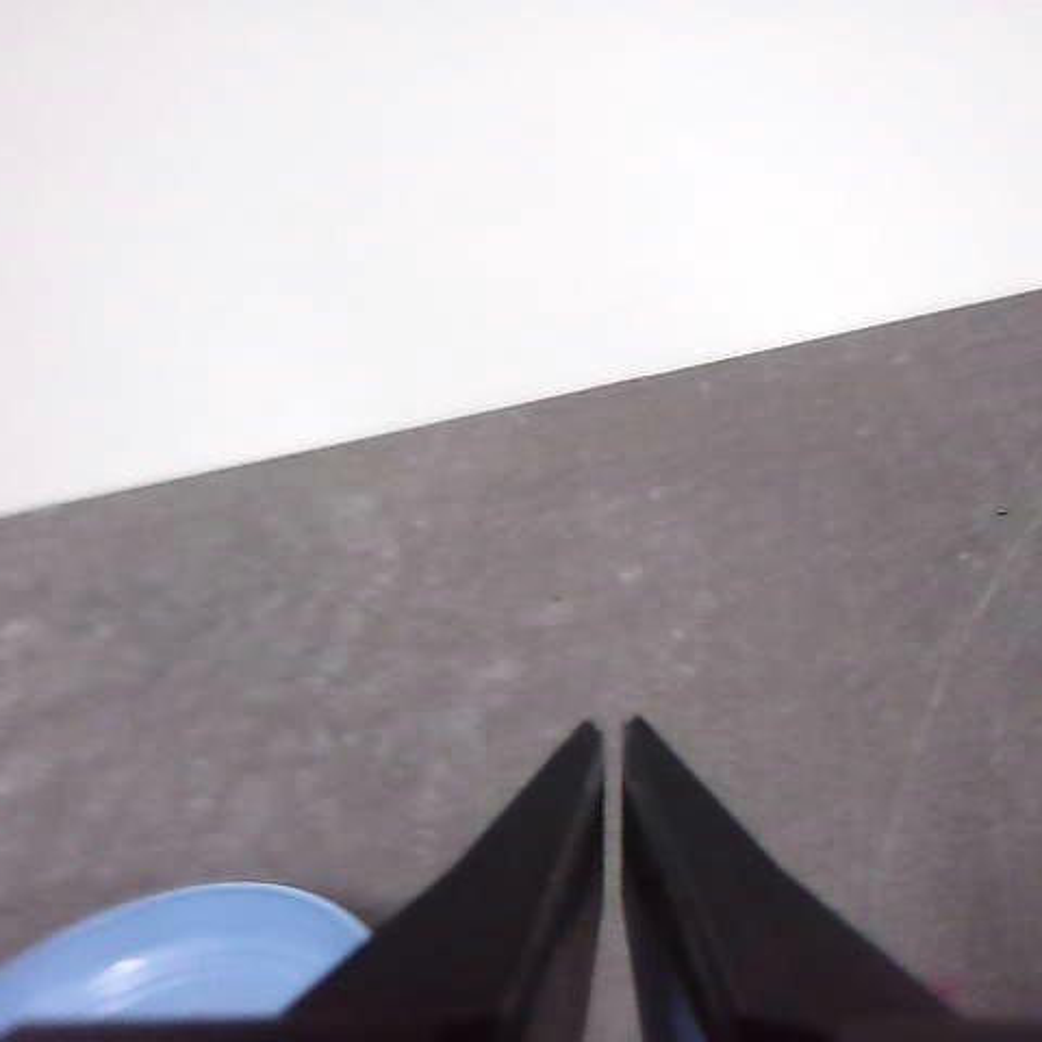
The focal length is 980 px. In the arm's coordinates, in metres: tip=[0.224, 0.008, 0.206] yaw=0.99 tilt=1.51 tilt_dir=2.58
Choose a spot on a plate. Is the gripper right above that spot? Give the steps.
Plate: at (159, 964)
Going straight down, the gripper lands: below the image
Gap right in the image ~ -0.212 m
Gap up in the image ~ 0.149 m
Image right, in the arm's axes = (cos(yaw), sin(yaw)) = (cos(0.99), sin(0.99)) = (0.549, 0.836)
Image up, in the arm's axes = (-sin(yaw), cos(yaw)) = (-0.836, 0.549)
Move = gap right * image right + gap up * image up = -0.212 * (0.549, 0.836) + 0.149 * (-0.836, 0.549) = (-0.241, -0.095) m
Target = tip + move = (0.224, 0.008) + (-0.241, -0.095) = (-0.017, -0.087) m
Length of the move = sqrt((-0.241)**2 + (-0.095)**2) = 0.259 m
Lined up (within 0.02 m)? 0.259 >= 0.02, so no
